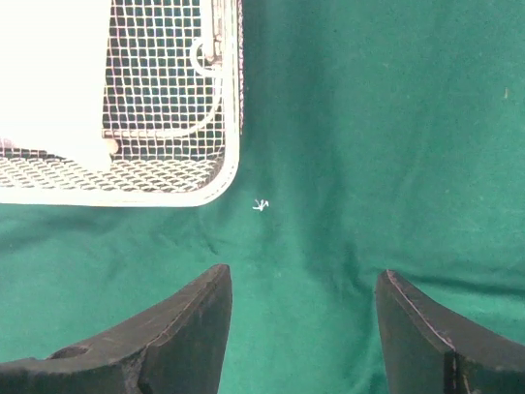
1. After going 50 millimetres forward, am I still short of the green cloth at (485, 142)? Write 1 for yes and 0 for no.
1
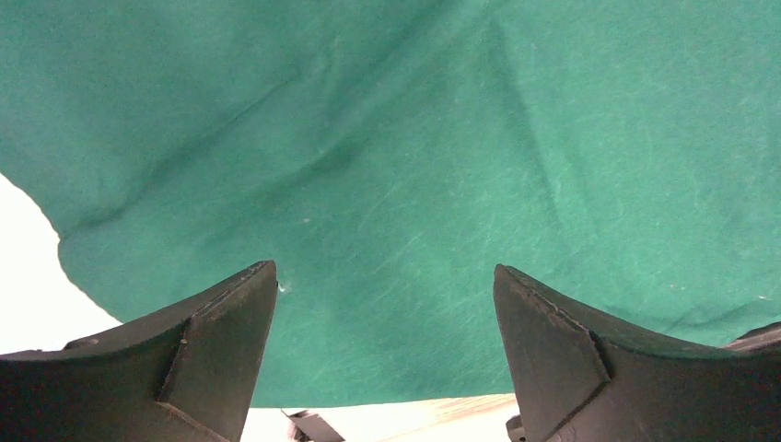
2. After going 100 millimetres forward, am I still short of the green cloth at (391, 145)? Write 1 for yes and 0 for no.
0
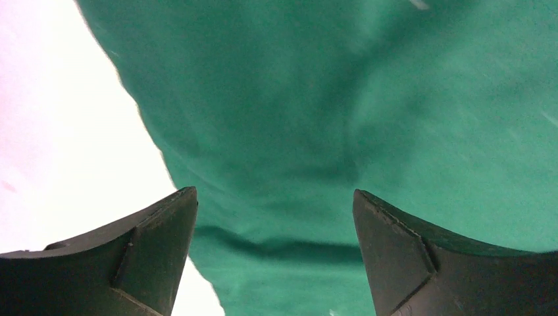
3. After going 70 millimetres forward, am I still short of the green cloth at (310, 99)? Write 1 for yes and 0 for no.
0
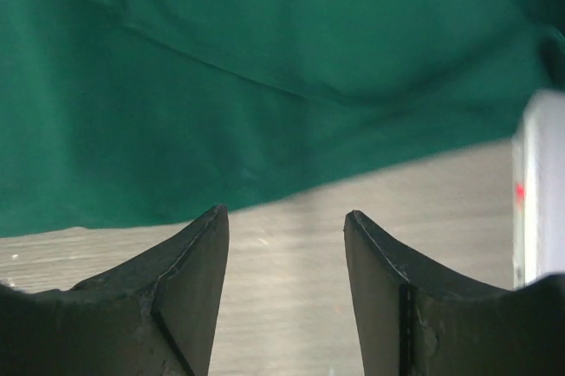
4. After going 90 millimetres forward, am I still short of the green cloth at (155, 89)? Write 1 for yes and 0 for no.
1
